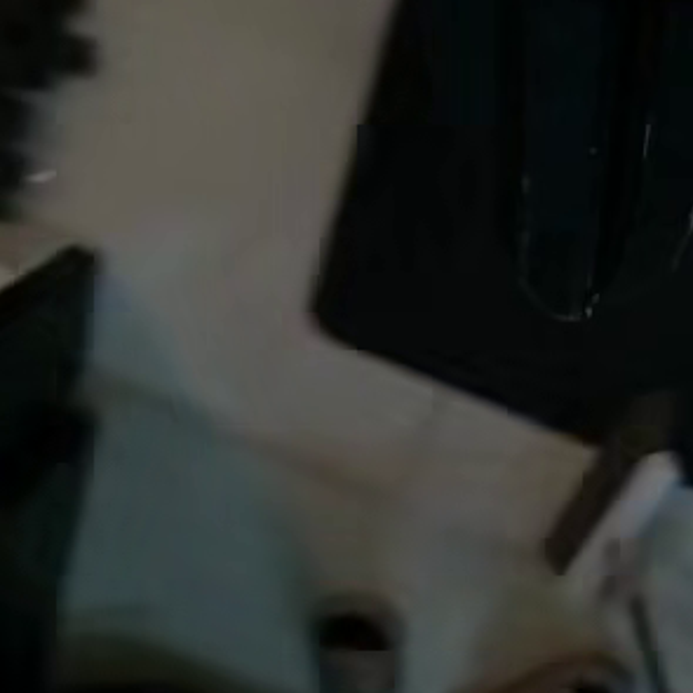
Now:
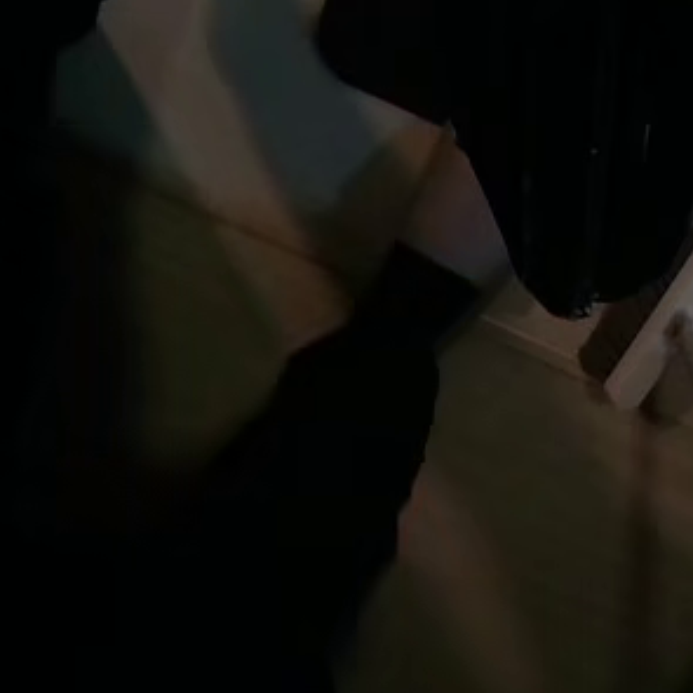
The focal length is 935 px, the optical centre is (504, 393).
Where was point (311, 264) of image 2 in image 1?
[313, 473]
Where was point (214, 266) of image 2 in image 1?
[233, 474]
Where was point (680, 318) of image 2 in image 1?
[616, 543]
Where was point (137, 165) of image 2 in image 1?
[163, 399]
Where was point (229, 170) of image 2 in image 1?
[240, 404]
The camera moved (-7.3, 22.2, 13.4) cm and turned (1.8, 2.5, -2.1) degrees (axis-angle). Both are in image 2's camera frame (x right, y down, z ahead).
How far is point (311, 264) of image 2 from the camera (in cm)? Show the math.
Match in image 1: (313, 473)
Lens distortion: small
Without the rotation = (313, 473) rotated by (-1.8, -2.5, 2.1) degrees = (266, 496)
Parallax in y = 496 - 264 = 232 px
Pixels from centre = 496 - 393 = 103 px
Depth = (focal length × move down - pixels from centre × move ahead) / parallax = (935 × 22.2 - 103 × 13.4) / 232 = (20757 - 1380.2) / 232 = 19376.8 / 232 = 83.5 cm
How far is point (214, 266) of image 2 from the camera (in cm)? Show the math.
Match in image 1: (233, 474)
Lens distortion: small
Without the rotation = (233, 474) rotated by (-1.8, -2.5, 2.1) degrees = (184, 494)
Parallax in y = 494 - 266 = 228 px
Pixels from centre = 494 - 393 = 101 px
Depth = (focal length × move down - pixels from centre × move ahead) / parallax = (935 × 22.2 - 101 × 13.4) / 228 = (20757 - 1353.4) / 228 = 19403.6 / 228 = 85.1 cm
